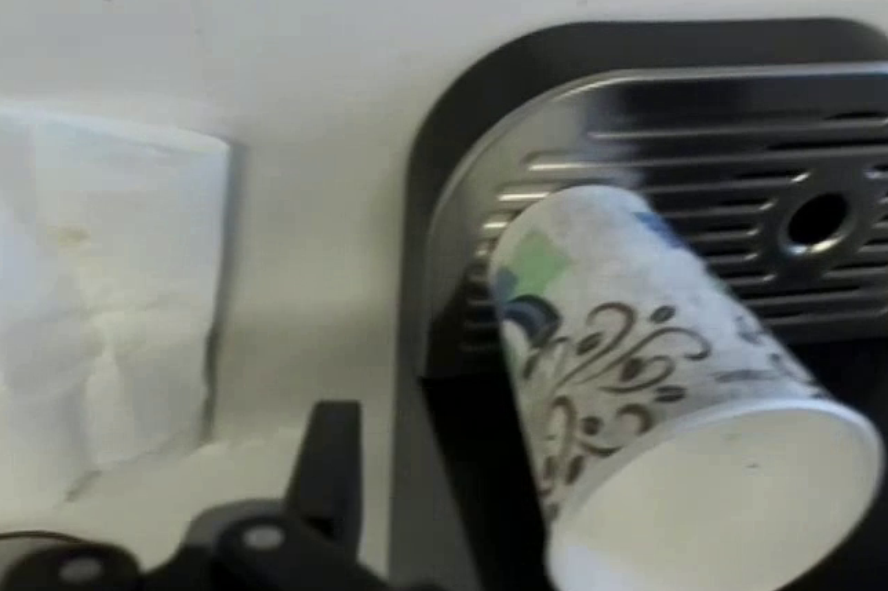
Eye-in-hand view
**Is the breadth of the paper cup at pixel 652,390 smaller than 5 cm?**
no

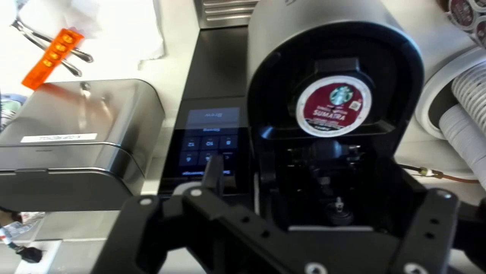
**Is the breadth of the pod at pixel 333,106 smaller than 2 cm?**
no

